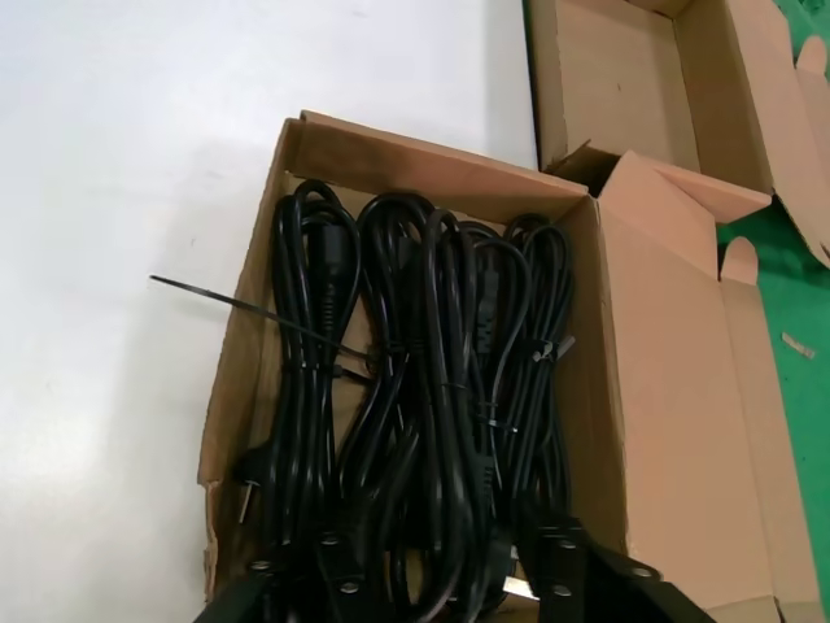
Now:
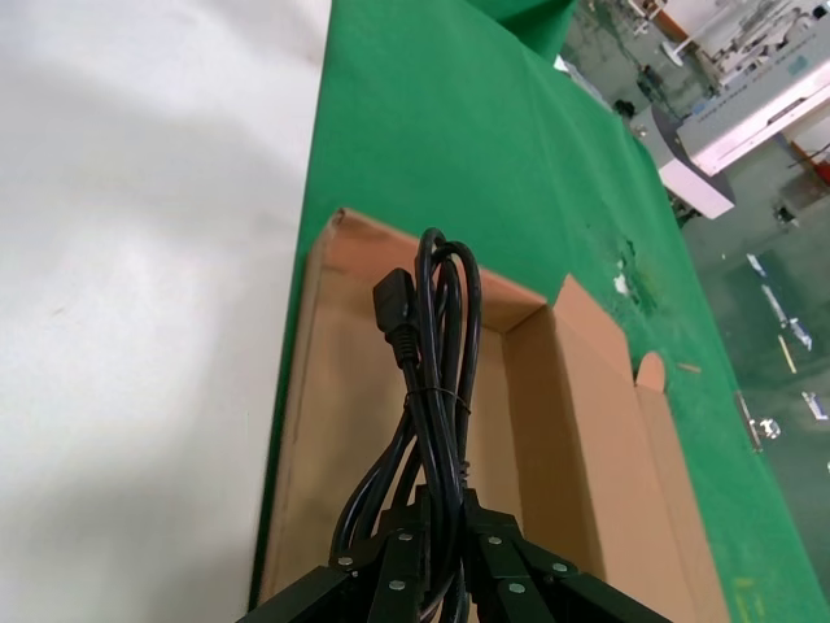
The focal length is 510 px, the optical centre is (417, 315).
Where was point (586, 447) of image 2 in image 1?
[749, 74]
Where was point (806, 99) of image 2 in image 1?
out of view
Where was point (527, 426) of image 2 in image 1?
[697, 78]
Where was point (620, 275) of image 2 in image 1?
out of view
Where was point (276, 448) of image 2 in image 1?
[532, 71]
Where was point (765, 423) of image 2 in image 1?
out of view
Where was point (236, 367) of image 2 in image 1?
[500, 24]
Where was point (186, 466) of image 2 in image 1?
[487, 72]
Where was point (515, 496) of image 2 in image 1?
[689, 126]
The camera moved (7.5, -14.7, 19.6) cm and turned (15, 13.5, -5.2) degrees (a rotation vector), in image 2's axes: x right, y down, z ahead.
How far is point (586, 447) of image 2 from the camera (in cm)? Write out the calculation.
Same point in image 1: (749, 74)
Lens distortion: small
Corrected for the turn = (749, 74) rotated by (-15, -13.5, 5.2) degrees = (593, 259)
Disparity in y = 259 - 447 = -188 px
Pixels from centre = 259 - 315 = -56 px
Depth = (focal length × move down - pixels from centre × move ahead) / disparity = (510 × (-14.7) - (-56) × 19.6) / (-188) = (-7497 - (-1097.6)) / (-188) = -6399.4 / (-188) = 34.0 cm
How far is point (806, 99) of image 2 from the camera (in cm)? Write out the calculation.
Same point in image 1: out of view, so can't triangulate
Depth by eye ≈ 248.1 cm
